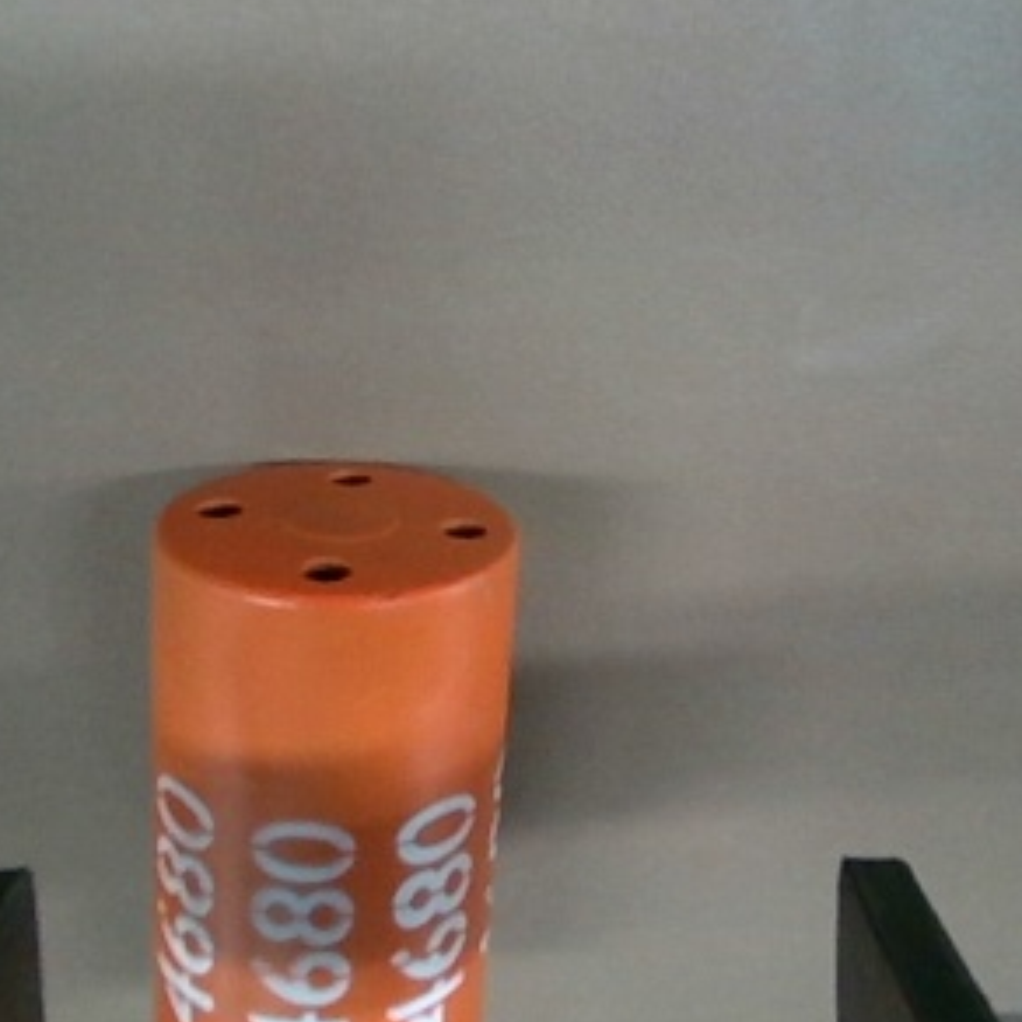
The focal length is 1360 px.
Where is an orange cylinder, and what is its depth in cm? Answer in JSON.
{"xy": [330, 617], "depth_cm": 15.2}
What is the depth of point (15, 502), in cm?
18.8
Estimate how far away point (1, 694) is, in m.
0.196
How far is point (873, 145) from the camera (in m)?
0.183
